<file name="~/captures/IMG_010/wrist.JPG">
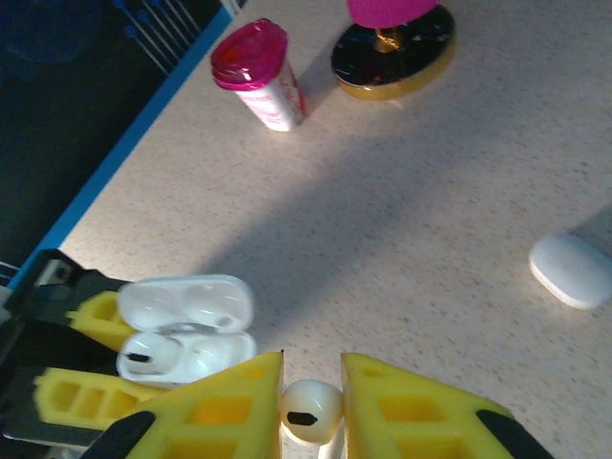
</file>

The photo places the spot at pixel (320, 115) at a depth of 48.2 cm.
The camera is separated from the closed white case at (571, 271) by 26.8 cm.
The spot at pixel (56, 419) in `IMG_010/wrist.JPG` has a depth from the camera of 13.9 cm.
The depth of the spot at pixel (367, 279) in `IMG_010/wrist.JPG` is 35.7 cm.
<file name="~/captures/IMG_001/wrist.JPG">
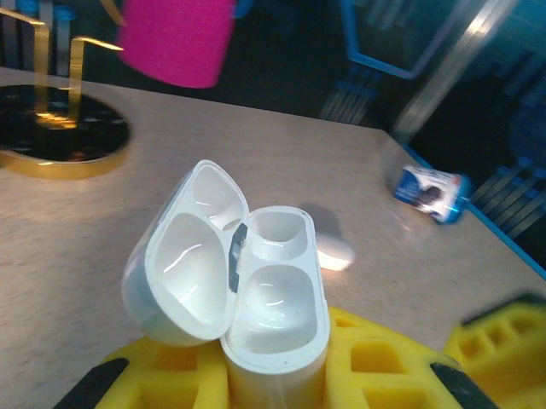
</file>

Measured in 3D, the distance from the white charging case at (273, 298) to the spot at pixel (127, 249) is 26.4 cm.
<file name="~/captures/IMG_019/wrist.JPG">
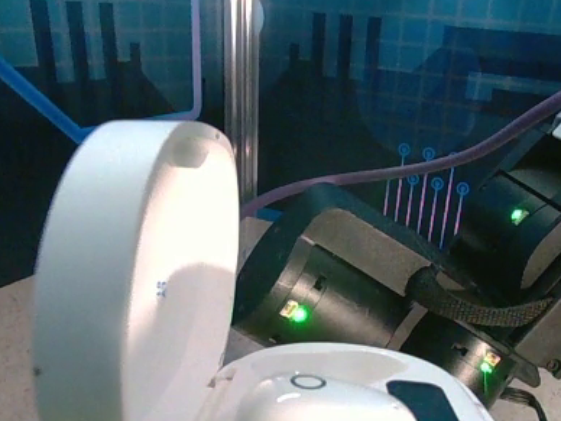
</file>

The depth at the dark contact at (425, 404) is 7.1 cm.
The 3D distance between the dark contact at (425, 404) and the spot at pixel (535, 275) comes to 15.1 cm.
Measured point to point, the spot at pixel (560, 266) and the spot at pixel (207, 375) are 15.8 cm apart.
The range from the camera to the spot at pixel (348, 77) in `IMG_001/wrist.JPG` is 70.5 cm.
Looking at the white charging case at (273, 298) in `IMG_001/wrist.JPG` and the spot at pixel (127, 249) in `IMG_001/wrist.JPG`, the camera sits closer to the white charging case at (273, 298) in `IMG_001/wrist.JPG`.
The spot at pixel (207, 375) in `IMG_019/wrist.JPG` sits 8.7 cm from the camera.
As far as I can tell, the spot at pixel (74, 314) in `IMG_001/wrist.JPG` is 24.3 cm from the camera.
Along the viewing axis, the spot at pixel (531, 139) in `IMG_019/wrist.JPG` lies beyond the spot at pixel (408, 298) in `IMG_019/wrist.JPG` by 3.7 cm.
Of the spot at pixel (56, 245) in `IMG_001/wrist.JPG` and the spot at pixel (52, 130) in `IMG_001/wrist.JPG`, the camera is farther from the spot at pixel (52, 130) in `IMG_001/wrist.JPG`.
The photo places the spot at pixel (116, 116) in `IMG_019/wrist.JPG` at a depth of 74.0 cm.
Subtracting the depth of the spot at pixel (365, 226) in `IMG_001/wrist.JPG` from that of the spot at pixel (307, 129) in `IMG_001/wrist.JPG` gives 18.7 cm.
